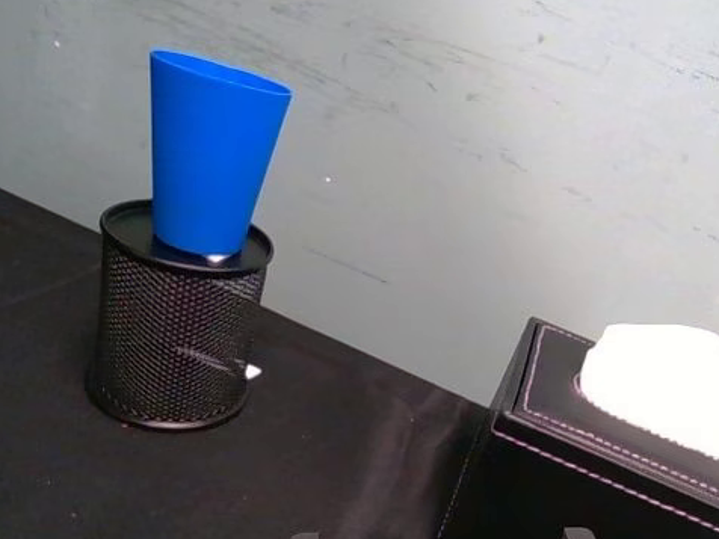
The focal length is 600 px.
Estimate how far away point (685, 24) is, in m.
0.521
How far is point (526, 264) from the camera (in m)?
0.652
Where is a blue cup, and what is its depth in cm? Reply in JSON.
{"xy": [215, 113], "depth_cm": 24.9}
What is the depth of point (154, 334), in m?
0.283
